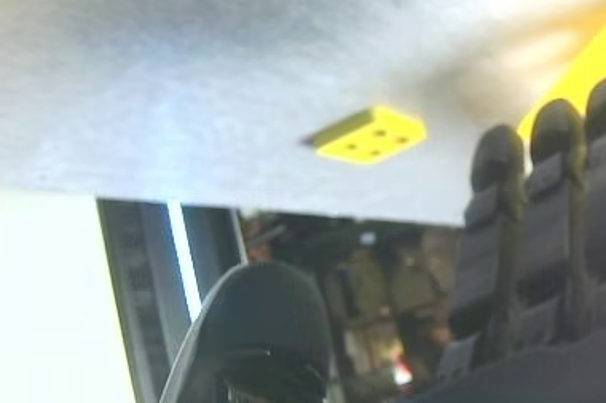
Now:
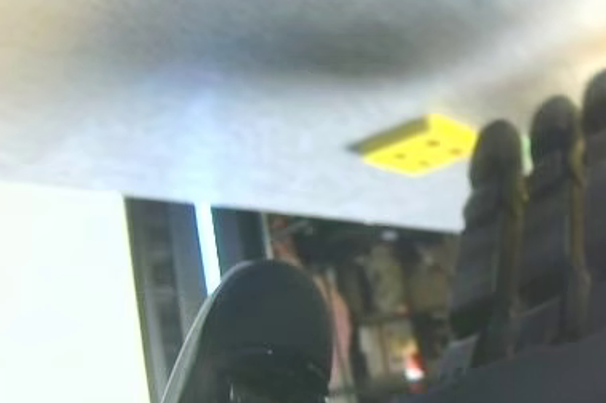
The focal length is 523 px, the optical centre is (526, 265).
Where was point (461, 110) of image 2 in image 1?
[401, 101]
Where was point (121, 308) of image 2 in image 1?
[101, 309]
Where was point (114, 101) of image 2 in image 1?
[83, 108]
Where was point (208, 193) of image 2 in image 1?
[176, 191]
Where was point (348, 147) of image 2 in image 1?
[302, 141]
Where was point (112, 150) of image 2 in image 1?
[84, 154]
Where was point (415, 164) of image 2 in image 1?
[366, 154]
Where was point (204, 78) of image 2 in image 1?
[163, 84]
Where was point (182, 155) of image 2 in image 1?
[148, 155]
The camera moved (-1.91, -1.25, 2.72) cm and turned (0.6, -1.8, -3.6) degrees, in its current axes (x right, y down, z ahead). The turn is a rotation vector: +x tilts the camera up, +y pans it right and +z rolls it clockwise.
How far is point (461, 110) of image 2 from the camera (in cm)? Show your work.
Same point in image 1: (401, 101)
Lens distortion: small
Corrected for the turn = (401, 101) rotated by (-0.6, 1.8, 3.6) degrees = (429, 101)
Parallax in x = 429 - 461 = -32 px
Pixels from centre = 429 - 526 = -97 px
Depth = (focal length × move right - pixels from centre × move ahead) / parallax = (523 × (-1.91) - (-97) × 2.72) / (-32) = (-998.93 - (-263.84)) / (-32) = -735.09 / (-32) = 23.0 cm
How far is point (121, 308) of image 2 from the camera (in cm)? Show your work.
Same point in image 1: (101, 309)
Lens distortion: small
Corrected for the turn = (101, 309) rotated by (-0.6, 1.8, 3.6) degrees = (125, 288)
Parallax in y = 288 - 308 = -20 px
Pixels from centre = 288 - 265 = 23 px
Depth = (focal length × move down - pixels from centre × move ahead) / parallax = (523 × (-1.25) - 23 × 2.72) / (-20) = (-653.75 - 62.56) / (-20) = -716.31 / (-20) = 35.8 cm
